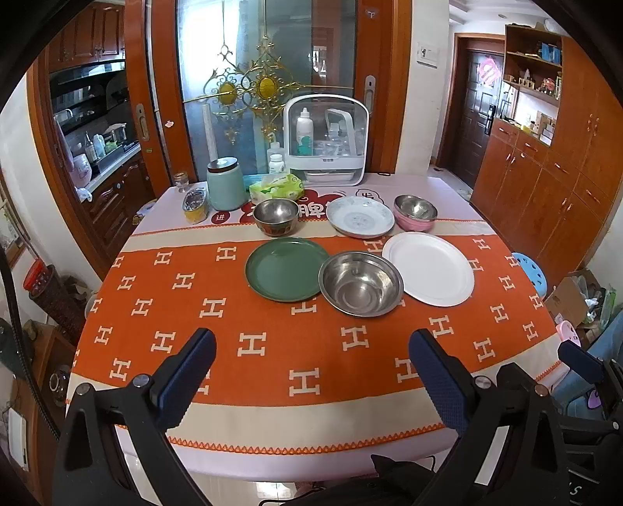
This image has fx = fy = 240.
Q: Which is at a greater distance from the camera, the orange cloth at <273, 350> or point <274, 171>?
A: Point <274, 171>.
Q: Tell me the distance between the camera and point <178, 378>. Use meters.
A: 0.073 meters.
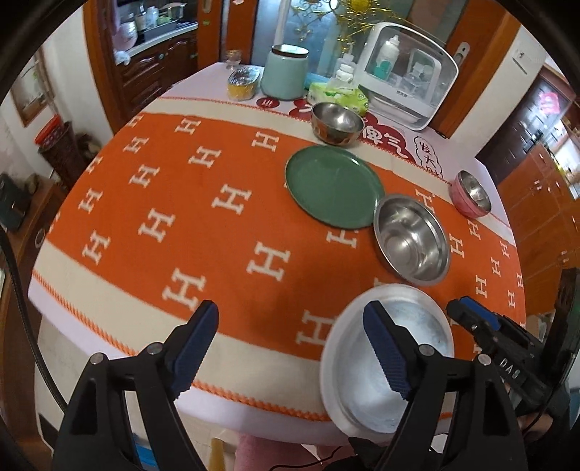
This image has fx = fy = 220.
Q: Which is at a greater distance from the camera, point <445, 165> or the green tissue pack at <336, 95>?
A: Point <445, 165>.
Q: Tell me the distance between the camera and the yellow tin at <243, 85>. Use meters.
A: 0.416 meters.
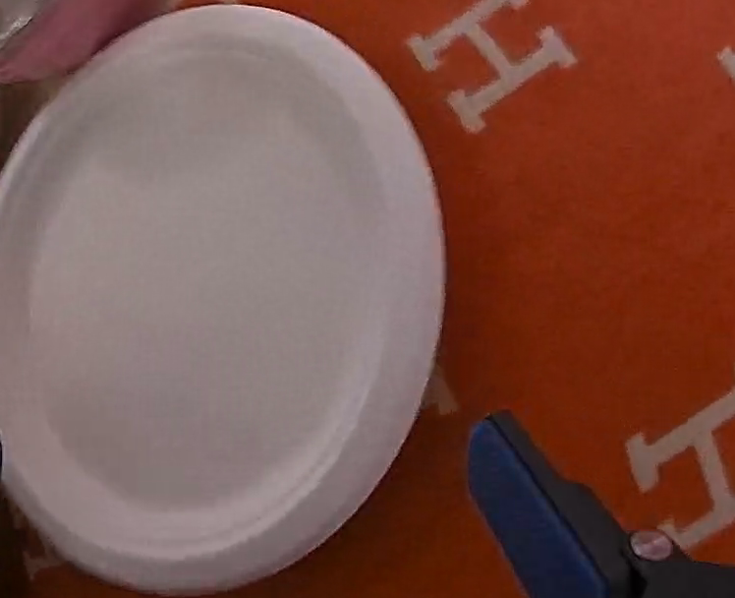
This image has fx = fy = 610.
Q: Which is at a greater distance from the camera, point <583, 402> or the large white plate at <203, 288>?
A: The large white plate at <203, 288>.
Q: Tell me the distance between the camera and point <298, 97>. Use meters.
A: 0.205 meters.
